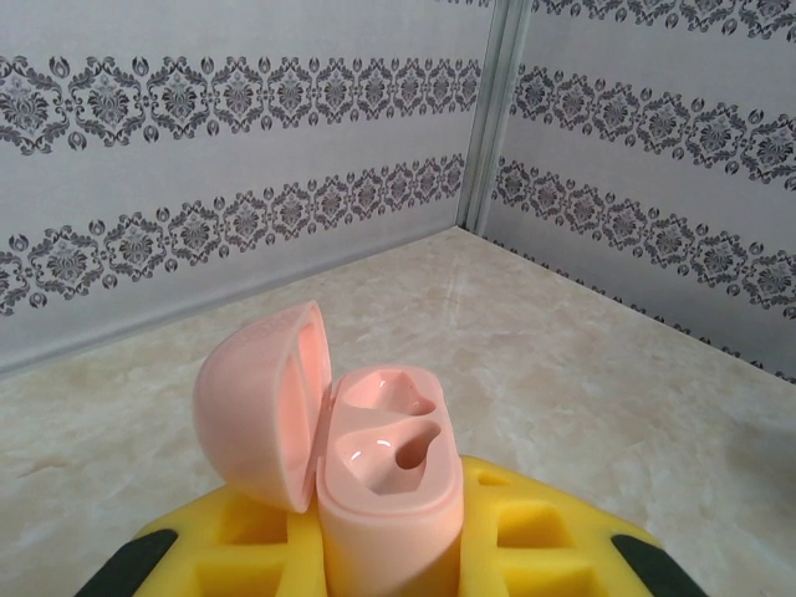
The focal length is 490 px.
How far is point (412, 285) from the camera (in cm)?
60.4
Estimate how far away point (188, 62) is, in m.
0.43
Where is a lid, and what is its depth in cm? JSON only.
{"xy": [264, 417], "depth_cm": 6.4}
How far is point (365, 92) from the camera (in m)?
0.58
